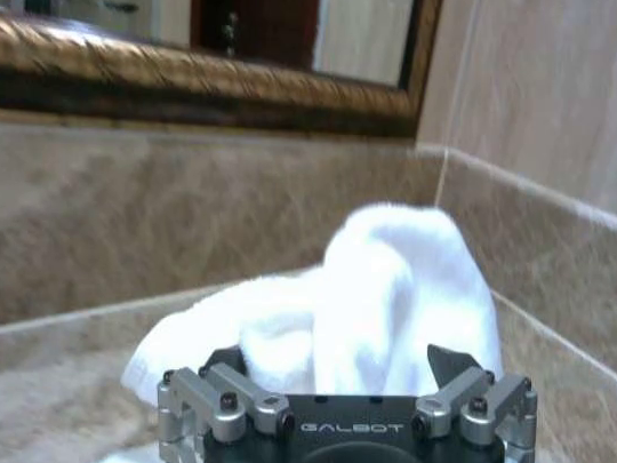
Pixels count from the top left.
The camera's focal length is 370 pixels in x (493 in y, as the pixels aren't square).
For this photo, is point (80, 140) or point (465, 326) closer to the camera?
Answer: point (465, 326)
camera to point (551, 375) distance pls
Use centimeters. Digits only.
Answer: 36.9
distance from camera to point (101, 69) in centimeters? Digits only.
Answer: 27.9
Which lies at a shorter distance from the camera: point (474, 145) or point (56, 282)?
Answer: point (56, 282)
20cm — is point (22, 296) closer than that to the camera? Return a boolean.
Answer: False
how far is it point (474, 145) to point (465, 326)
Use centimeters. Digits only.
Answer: 34.5
